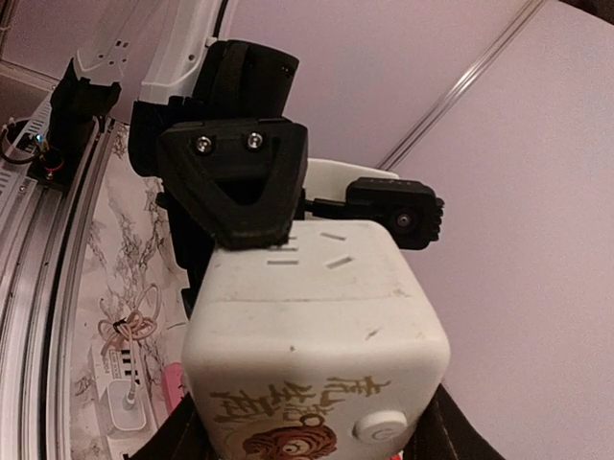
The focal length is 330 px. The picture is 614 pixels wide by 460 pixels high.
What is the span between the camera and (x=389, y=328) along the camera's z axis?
61 millimetres

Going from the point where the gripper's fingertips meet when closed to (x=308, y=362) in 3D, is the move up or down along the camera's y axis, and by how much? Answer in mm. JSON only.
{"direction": "up", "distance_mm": 28}

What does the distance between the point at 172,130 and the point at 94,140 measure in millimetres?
479

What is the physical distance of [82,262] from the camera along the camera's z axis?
33.3 cm

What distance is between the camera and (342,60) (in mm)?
696

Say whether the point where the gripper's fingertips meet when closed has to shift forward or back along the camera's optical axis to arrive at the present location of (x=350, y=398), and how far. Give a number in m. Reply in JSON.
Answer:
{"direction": "back", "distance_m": 0.033}

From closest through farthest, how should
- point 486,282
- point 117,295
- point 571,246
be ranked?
point 117,295 < point 571,246 < point 486,282

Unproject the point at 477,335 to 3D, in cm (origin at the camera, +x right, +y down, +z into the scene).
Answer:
(39.3, 23.8, 63.4)

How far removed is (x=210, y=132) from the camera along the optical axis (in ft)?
0.428

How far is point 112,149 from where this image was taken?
0.501 meters

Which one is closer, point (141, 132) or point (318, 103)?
point (141, 132)

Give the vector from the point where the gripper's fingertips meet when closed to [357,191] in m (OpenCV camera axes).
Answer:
(0.029, -0.071, 0.077)

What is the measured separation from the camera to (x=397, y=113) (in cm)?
85.4

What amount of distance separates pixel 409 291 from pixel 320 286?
20mm

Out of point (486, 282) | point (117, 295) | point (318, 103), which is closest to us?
point (117, 295)

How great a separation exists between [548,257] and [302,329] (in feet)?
2.383

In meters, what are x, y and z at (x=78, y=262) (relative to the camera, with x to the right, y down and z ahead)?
(-0.261, 0.040, 0.330)

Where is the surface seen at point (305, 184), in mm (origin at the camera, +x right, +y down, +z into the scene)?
(3, -24, 185)

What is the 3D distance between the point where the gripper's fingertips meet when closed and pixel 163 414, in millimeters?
246

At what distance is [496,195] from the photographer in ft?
2.268

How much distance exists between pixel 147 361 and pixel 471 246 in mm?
703

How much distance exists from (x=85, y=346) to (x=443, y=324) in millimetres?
710

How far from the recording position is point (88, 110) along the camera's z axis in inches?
14.43

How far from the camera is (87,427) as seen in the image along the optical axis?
21.8 cm

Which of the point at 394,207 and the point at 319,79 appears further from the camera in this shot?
the point at 319,79

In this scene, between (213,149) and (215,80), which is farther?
(215,80)

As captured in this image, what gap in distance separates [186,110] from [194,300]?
153 millimetres
